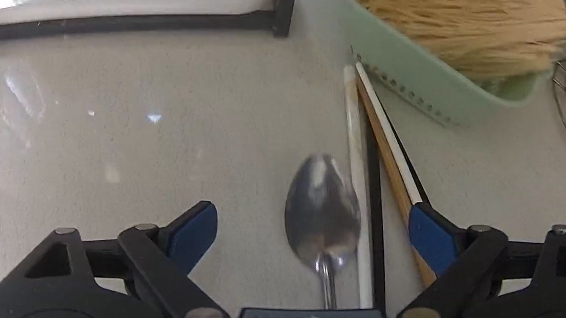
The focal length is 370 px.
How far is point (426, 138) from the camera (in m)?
0.23
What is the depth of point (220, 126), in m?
0.21
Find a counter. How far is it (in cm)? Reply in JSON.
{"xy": [118, 118], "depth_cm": 19.9}
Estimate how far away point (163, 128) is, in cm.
20.3
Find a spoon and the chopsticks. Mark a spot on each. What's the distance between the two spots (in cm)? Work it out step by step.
Spoon: pixel (323, 207), depth ~ 17.9 cm
Chopsticks: pixel (381, 128), depth ~ 22.5 cm
Difference in the image plane ~ 5.3 cm
Depth difference = 22.5 - 17.9 = 4.6 cm
Total distance = sqrt(difference in the image plane**2 + depth difference**2) = sqrt(5.3**2 + 4.6**2) = 7.0 cm
